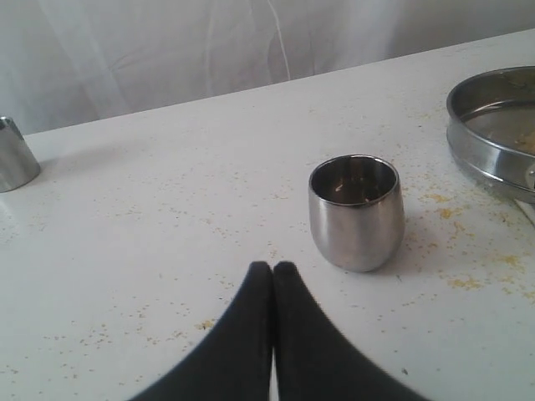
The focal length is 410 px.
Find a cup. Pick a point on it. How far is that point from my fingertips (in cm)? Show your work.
Where the fingertips would meet: pixel (272, 291), depth ≈ 12.0 cm
Cup: pixel (357, 211), depth ≈ 28.3 cm
Forward = object depth - fingertip depth = 28.3 - 12.0 = 16.3 cm
Right of the fingertips ≈ 6.1 cm
Down from the fingertips ≈ -1.2 cm
Total distance = √(forward² + right² + down²) = √(16.3² + 6.1² + (-1.2)²) = 17.4 cm
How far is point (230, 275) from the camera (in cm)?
34.3
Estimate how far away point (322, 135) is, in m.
0.525
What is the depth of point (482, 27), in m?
0.752
